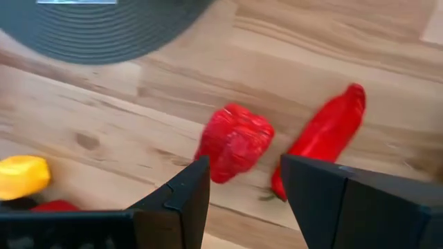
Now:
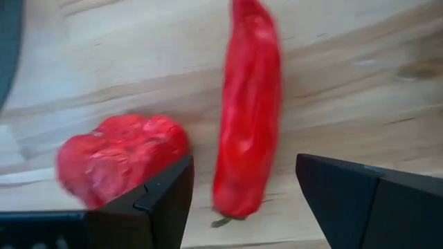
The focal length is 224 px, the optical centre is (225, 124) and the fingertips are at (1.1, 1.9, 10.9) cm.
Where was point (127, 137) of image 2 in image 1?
[247, 123]
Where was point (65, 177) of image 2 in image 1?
[210, 132]
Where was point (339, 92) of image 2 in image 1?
[369, 155]
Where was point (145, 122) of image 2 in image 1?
[253, 117]
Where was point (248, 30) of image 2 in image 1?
[351, 102]
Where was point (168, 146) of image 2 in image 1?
[268, 141]
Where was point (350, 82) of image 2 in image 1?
[378, 153]
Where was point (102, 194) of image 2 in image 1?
[232, 152]
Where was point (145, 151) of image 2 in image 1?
[263, 139]
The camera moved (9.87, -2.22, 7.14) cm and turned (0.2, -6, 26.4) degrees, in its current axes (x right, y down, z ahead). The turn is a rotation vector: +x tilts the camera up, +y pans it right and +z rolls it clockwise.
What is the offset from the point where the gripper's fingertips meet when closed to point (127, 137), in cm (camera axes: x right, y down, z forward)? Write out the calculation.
Match in image 1: (247, 123)
Lens distortion: small
Corrected for the turn = (247, 123) rotated by (-0.2, 6, -26.4) degrees = (268, 109)
Shift in x = 268 − 127 = 141 px
Pixels from centre = 268 − 225 = 43 px
Depth = (focal length × move right − pixels from centre × move ahead) / shift = (224 × 9.87 − 43 × 7.14) / 141 = (2210.88 − 307.02) / 141 = 1903.86 / 141 = 13.5 cm
Right of the camera = (x − centre x) × depth / focal length = (127 − 225) × 13.5 / 224 = -5.9 cm
Down from the camera = (y − centre y) × depth / focal length = (137 − 124) × 13.5 / 224 = 0.8 cm
Offset = (right, down, depth) − fingertips = (-5.9, 0.8, 13.5) − (1.1, 1.9, 10.9) = (-7.0, -1.1, 2.6) cm
Between the fingers? no
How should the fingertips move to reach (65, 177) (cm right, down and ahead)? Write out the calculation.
Match in image 1: (210, 132)
Lens distortion: small
Corrected for the turn = (210, 132) rotated by (-0.2, 6, -26.4) degrees = (238, 133)
Shift in x = 238 − 65 = 173 px
Pixels from centre = 238 − 225 = 13 px
Depth = (focal length × move right − pixels from centre × move ahead) / shift = (224 × 9.87 − 13 × 7.14) / 173 = (2210.88 − 92.82) / 173 = 2118.06 / 173 = 12.2 cm
Right of the camera = (x − centre x) × depth / focal length = (65 − 225) × 12.2 / 224 = -8.7 cm
Down from the camera = (y − centre y) × depth / focal length = (177 − 124) × 12.2 / 224 = 2.9 cm
Offset = (right, down, depth) − fingertips = (-8.7, 2.9, 12.2) − (1.1, 1.9, 10.9) = (-9.8, 1.0, 1.3) cm
Between the fingers? no
